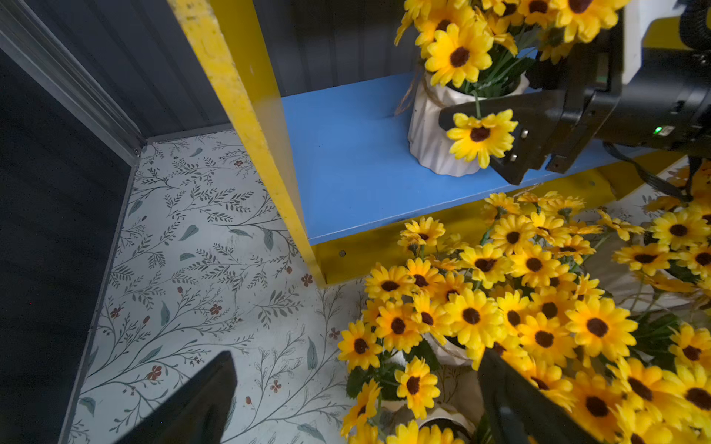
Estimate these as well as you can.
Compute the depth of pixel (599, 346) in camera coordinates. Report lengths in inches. That's 6.6 in.
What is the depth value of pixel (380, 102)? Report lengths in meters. 0.315 m, roughly.
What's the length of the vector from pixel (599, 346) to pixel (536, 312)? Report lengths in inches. They're about 1.6 in apart.
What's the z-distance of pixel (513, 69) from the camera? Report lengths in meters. About 0.205 m from the camera.
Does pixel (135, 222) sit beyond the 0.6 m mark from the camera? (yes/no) No.
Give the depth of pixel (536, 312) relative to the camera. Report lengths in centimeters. 20.5 cm.
